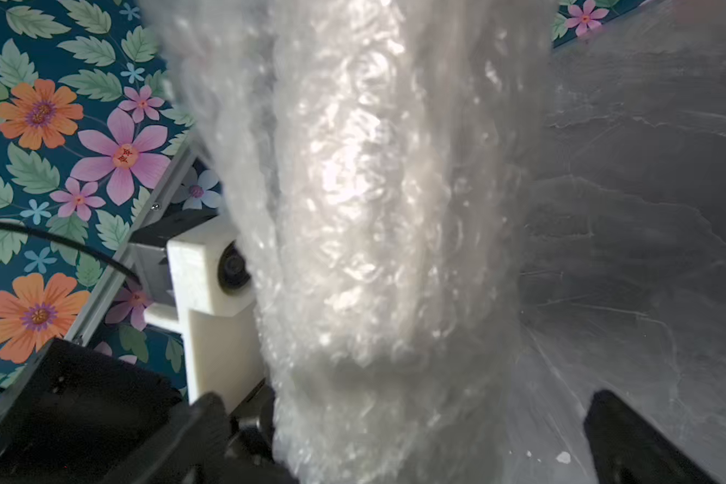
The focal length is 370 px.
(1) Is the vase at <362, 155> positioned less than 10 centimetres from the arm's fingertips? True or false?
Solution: True
